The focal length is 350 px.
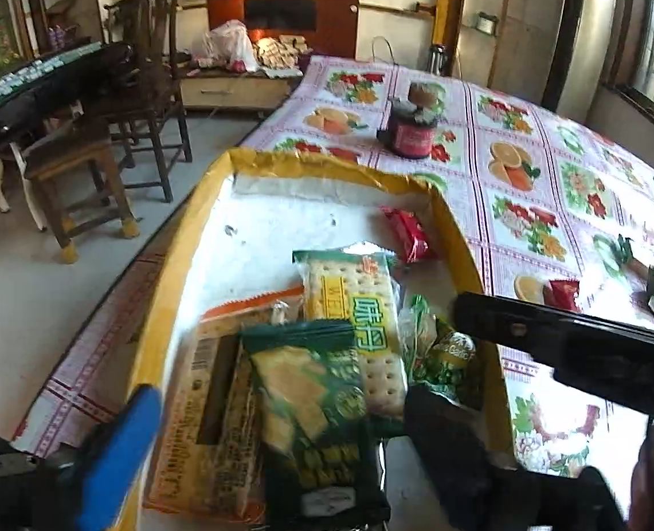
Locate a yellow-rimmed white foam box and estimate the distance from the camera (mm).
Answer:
[192,240], 215 mm

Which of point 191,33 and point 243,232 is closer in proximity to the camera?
point 243,232

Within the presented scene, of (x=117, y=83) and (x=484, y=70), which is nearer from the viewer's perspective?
(x=117, y=83)

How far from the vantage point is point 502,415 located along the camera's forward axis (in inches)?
6.33

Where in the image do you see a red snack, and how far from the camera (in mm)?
(562, 294), 256 mm

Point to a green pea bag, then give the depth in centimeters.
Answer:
(442, 360), 18.8 centimeters

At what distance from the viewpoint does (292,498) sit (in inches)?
4.43

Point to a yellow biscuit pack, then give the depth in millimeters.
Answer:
[359, 314], 179 millimeters

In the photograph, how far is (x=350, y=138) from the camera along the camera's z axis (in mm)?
415

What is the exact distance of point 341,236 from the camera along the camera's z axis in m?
0.285

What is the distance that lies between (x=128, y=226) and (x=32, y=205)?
579 mm

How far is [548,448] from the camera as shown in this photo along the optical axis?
0.578 feet

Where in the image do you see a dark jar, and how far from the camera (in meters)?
[413, 125], 0.370 meters

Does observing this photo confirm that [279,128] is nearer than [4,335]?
Yes

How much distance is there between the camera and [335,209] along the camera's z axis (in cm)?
30.4

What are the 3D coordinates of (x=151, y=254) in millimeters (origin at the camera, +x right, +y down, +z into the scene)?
(-138, -11, 254)

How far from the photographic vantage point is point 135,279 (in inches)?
9.25

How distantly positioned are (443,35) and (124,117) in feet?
6.313

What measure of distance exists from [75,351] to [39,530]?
189mm

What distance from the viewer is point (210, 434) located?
13.7cm

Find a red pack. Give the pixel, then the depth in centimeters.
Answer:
(407, 234), 27.3 centimeters

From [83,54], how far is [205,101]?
40.16 inches

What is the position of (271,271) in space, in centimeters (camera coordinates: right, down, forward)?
(-3.9, 0.4, 24.9)
